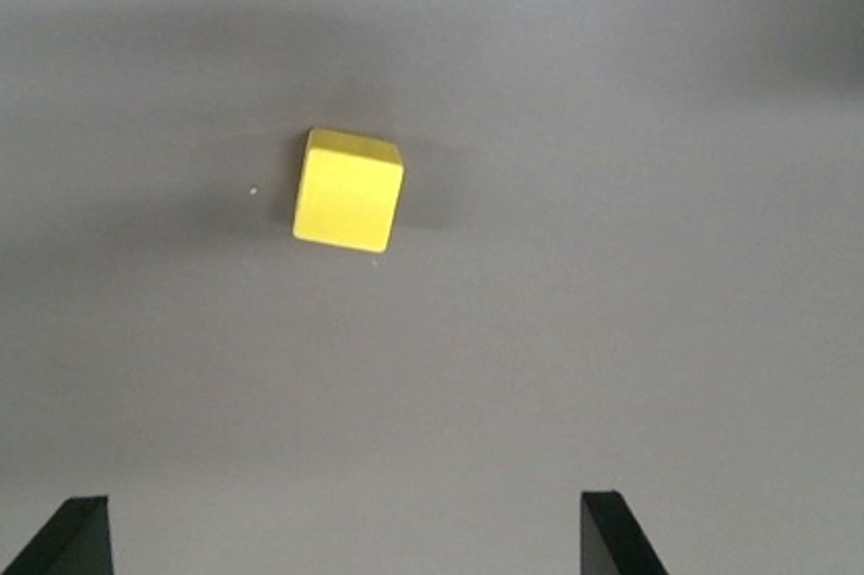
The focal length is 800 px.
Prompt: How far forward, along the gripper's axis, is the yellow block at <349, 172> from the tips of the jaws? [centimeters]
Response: Still 25 centimeters.

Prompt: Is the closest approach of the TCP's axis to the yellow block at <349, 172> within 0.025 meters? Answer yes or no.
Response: No.

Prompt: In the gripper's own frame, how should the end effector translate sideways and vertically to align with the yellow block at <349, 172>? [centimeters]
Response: Shift 1 centimeter to the left and 5 centimeters up.

